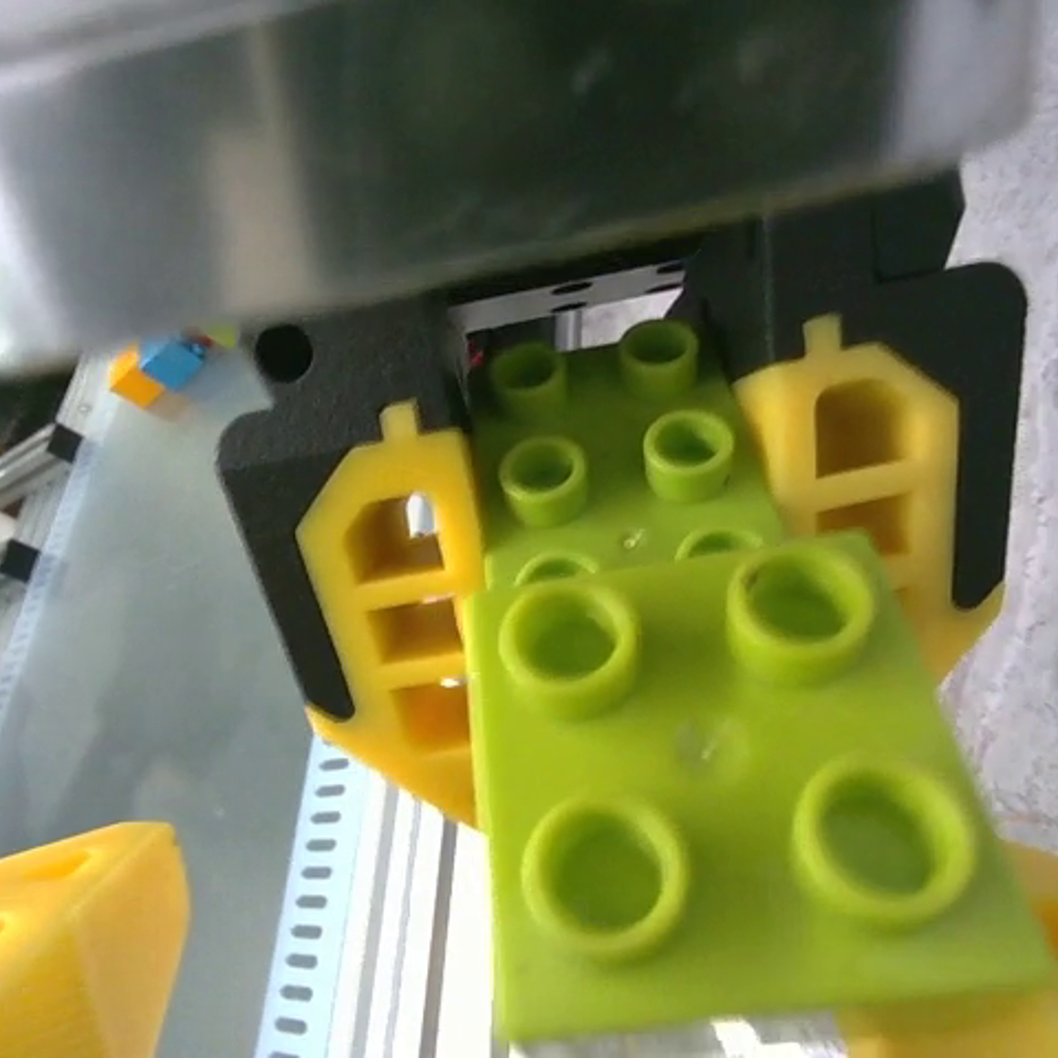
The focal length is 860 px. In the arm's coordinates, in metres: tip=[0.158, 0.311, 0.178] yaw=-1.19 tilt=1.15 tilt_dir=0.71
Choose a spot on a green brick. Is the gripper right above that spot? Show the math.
Green brick: at (732, 816)
Spot straight below the gripper: (910, 990)
Gap right in the picture ≈ 0.036 m (as if seen from straight overhead; perspective puts the point's pixel left of the landing spot)
Gap up in the picture ≈ -0.007 m (as if seen from straight overhead; perspective puts the point's pixel above the landing spot)
Picture right, in the arm's axes = (cos(yaw), sin(yaw)) = (cos(-1.19), sin(-1.19)) = (0.372, -0.928)
Picture up, in the arm's axes = (-sin(yaw), cos(yaw)) = (0.928, 0.372)
Move = gap right · picture right + gap up · picture up = 0.036 · (0.372, -0.928) + (-0.007) · (0.928, 0.372) = (0.007, -0.036) m
Target = tip + move = (0.158, 0.311) + (0.007, -0.036) = (0.165, 0.275) m
Length of the move = √(0.007² + (-0.036)²) = 0.037 m
Lined up (within 0.02 m)? 0.037 ≥ 0.02, so no
